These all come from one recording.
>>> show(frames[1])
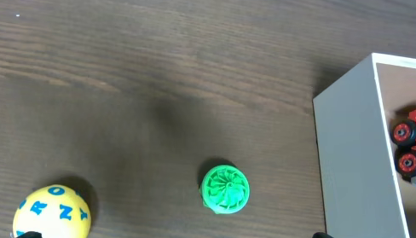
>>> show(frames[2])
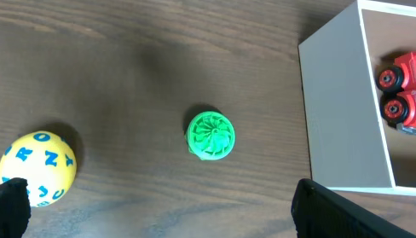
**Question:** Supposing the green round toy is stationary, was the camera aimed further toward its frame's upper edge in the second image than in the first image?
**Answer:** no

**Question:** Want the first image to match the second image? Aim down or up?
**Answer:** down

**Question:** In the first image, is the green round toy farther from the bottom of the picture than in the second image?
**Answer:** no

